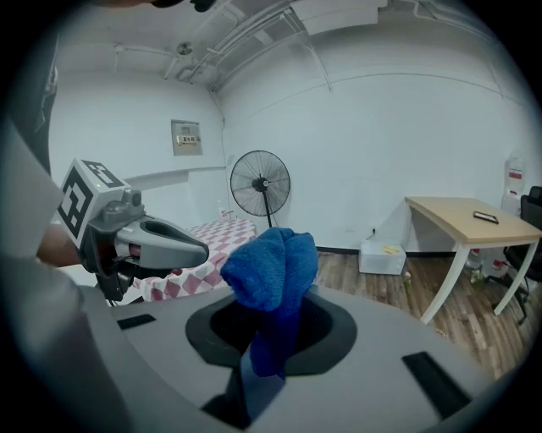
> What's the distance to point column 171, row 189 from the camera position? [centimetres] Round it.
Approximately 143 centimetres.
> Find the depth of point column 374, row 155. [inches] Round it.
It's roughly 43 inches from the lens.
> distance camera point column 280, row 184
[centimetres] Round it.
About 158 centimetres from the camera.
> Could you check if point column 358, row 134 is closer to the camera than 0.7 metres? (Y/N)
N.
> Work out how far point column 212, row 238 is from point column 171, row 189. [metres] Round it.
My estimate is 1.23 metres.
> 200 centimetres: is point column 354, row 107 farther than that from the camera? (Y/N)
N.
